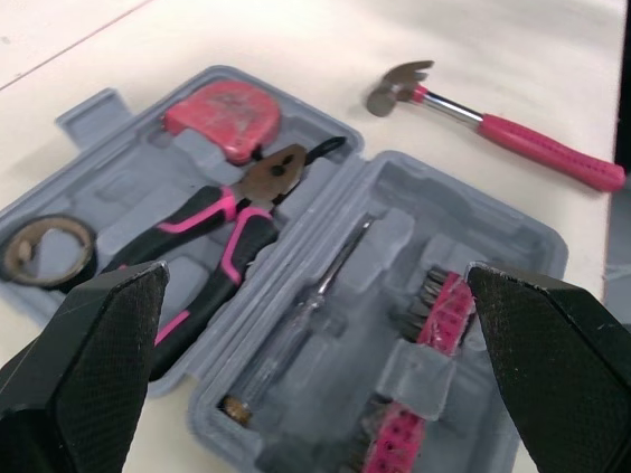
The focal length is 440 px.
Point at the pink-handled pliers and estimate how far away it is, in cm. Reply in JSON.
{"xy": [218, 221], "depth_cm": 23.4}
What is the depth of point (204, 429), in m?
0.168
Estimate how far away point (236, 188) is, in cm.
24.7
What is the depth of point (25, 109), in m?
0.280
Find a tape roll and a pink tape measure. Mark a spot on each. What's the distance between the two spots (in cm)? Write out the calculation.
Tape roll: pixel (46, 247), depth ~ 21.2 cm
Pink tape measure: pixel (223, 109), depth ~ 27.4 cm
Offset across the image ~ 11.5 cm
Depth offset = 27.4 - 21.2 = 6.2 cm
Distance = sqrt(offset across the image**2 + depth offset**2) = sqrt(11.5**2 + 6.2**2) = 13.1 cm
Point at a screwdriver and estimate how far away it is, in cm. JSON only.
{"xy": [305, 309], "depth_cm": 21.3}
